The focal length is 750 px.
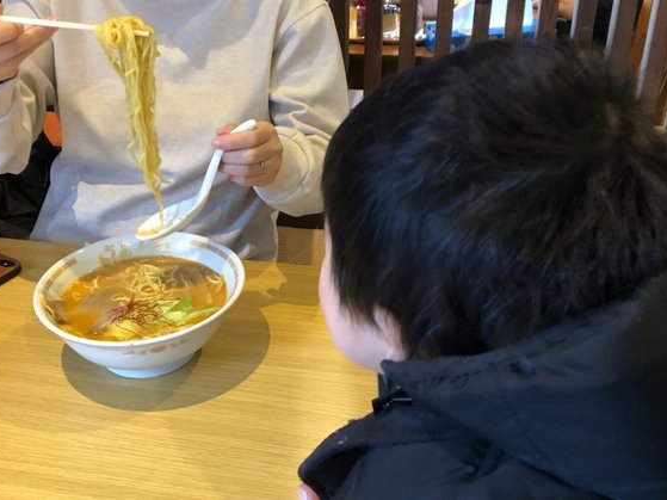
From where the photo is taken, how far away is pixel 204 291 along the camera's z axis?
1084 millimetres

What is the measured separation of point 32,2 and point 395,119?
1021 millimetres

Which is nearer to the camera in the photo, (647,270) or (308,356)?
(647,270)

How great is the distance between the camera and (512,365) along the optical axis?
0.53m

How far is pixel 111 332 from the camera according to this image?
985 mm

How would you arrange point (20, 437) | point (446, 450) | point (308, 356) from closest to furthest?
point (446, 450) → point (20, 437) → point (308, 356)

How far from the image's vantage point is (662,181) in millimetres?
545

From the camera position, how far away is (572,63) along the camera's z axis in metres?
0.57

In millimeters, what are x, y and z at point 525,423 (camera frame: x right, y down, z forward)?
(137, 123, 546)

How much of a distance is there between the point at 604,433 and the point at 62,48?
1.19 meters

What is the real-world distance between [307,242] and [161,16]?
83cm

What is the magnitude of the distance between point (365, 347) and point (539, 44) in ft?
1.00

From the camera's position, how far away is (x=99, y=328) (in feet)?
3.25

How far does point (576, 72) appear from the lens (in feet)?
1.84

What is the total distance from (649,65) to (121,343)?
61.1 inches

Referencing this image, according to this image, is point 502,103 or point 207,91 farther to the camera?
point 207,91

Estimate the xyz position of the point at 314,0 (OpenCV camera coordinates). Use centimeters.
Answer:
(-4, -46, 138)

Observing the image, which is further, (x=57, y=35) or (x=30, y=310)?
(x=57, y=35)

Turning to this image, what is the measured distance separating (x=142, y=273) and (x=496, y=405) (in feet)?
2.33

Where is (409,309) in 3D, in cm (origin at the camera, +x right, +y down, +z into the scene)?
(6, 5, 59)

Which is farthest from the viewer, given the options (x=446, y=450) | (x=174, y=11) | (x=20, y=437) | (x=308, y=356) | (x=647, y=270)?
(x=174, y=11)

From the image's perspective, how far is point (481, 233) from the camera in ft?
1.71

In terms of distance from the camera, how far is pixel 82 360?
1.01m
